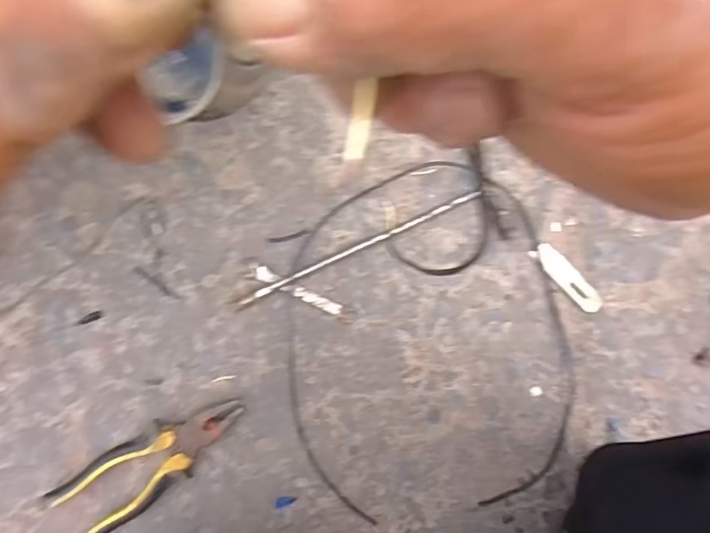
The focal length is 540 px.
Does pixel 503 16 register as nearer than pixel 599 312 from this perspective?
Yes

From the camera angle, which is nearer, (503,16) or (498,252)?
(503,16)

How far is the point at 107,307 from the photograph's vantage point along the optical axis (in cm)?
51.5

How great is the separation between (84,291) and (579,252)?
48.3 cm

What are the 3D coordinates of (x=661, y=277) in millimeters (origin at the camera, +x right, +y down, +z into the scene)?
(305, 11, 538)

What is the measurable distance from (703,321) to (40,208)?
65.6cm

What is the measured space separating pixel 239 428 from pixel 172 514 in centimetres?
9.8

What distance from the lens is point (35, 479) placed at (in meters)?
0.497

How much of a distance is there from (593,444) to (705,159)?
0.513m

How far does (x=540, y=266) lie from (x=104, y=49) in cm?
50.5

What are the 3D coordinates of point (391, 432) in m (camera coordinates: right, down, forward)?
(0.034, 0.157, 0.512)

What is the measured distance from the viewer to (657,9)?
0.064m

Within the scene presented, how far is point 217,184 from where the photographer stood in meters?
0.523

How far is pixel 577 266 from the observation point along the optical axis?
541 millimetres

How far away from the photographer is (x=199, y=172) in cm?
53.2

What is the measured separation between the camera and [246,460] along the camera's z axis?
0.505m

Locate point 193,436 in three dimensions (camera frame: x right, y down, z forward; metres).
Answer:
(-0.145, 0.153, 0.486)

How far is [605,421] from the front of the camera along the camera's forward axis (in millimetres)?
526

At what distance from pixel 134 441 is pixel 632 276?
499 mm

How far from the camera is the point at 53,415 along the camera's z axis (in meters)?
0.504
